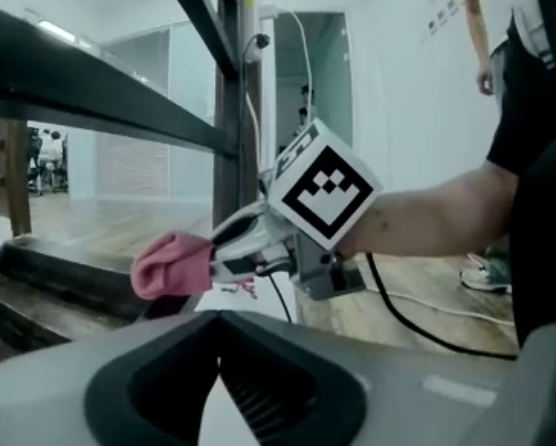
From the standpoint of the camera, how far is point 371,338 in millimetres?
530

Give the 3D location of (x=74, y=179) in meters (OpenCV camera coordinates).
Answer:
(-2.367, -0.489, 2.003)

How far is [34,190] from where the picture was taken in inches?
89.80

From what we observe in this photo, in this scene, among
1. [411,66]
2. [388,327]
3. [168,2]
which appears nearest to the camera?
[388,327]

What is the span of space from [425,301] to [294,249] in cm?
70.5

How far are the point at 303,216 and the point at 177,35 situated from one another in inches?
119.56

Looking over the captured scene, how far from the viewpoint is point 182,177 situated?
7.682ft

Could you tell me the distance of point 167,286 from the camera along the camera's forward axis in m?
0.198

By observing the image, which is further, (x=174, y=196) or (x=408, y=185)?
(x=174, y=196)

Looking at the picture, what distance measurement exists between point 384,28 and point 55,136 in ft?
15.496

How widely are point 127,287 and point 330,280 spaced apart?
74.5 centimetres

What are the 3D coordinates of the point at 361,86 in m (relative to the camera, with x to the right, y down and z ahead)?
(0.922, -1.380, 2.192)

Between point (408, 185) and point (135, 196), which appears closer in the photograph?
point (408, 185)

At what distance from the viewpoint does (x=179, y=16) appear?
192.9cm

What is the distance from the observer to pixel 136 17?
1.877m

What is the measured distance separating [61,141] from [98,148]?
1342 millimetres

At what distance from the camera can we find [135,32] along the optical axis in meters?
1.938

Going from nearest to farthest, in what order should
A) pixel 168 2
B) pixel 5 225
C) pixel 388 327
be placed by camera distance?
pixel 388 327 → pixel 5 225 → pixel 168 2

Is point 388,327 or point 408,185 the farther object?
point 408,185

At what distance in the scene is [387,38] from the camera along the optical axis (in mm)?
1790

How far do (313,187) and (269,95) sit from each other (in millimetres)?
2439

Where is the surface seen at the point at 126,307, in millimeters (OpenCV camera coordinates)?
(-525, 320, 688)

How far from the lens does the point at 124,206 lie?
185.5 centimetres
